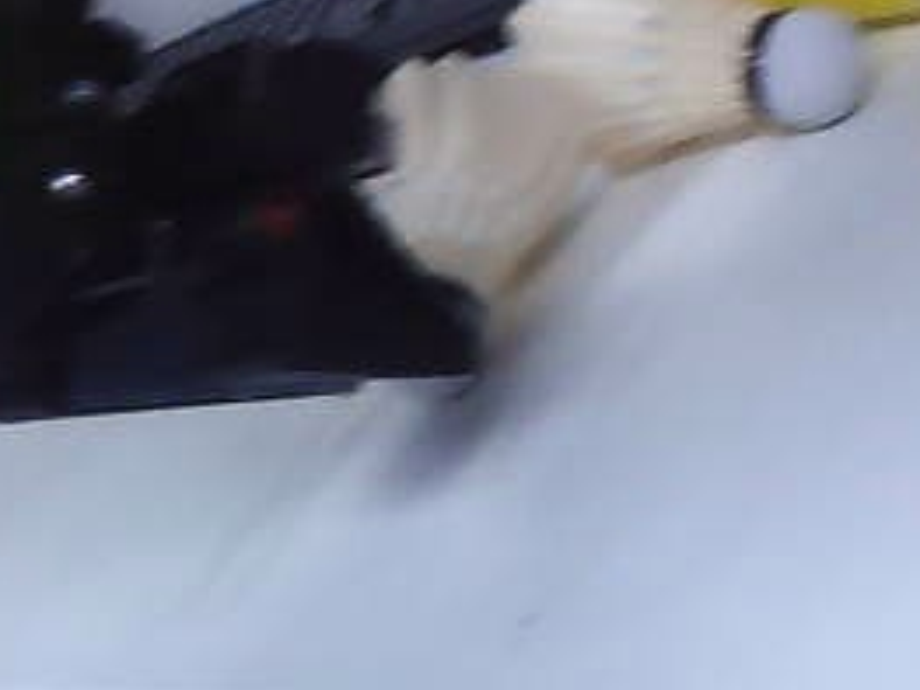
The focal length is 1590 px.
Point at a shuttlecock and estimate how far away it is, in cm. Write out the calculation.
Location: (673, 57)
Edges: (524, 7), (819, 127)
Apparent size = sqrt((819 - 524)**2 + (127 - 7)**2) = 318 px
Real size ~ 8.1 cm
Depth = focal length * real size / apparent size = 1590 * 8.1 / 318 = 40.5 cm
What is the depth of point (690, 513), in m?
0.294
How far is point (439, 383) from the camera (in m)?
0.393
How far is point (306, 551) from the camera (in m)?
0.359
